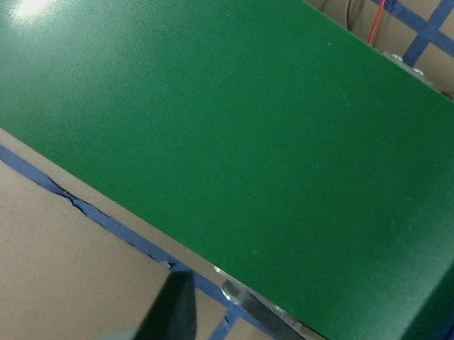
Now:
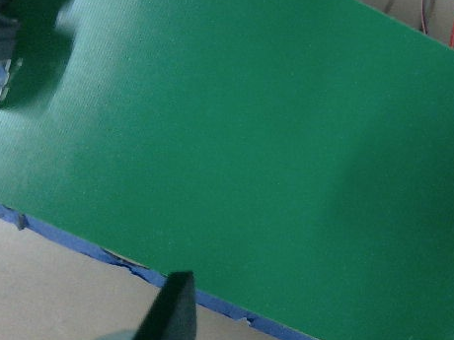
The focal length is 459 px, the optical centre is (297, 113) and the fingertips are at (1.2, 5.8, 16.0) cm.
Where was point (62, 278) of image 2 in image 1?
[10, 200]
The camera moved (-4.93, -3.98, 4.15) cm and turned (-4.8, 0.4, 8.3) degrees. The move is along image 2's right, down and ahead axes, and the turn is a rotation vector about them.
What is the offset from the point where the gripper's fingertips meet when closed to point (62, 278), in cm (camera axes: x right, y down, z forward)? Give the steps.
Match in image 1: (10, 200)
Lens distortion: small
With the camera's turn undone = (10, 200) rotated by (4.8, -0.4, -8.3) degrees = (23, 201)
Shift in y = 201 - 278 = -77 px
Pixels from centre = 201 - 113 = 88 px
Depth = (focal length * move down - pixels from centre * move ahead) / shift = (459 * (-3.98) - 88 * 4.15) / (-77) = (-1826.82 - 365.2) / (-77) = -2192.02 / (-77) = 28.5 cm
Right of the camera = (x - centre x) * depth / focal length = (62 - 297) * 28.5 / 459 = -14.6 cm
Down from the camera = (y - centre y) * depth / focal length = (278 - 113) * 28.5 / 459 = 10.2 cm
From the fingertips = (right, down, depth) - fingertips = (-14.6, 10.2, 28.5) - (1.2, 5.8, 16.0) = (-15.8, 4.4, 12.5) cm
Would closing now pinch that exact spot? no
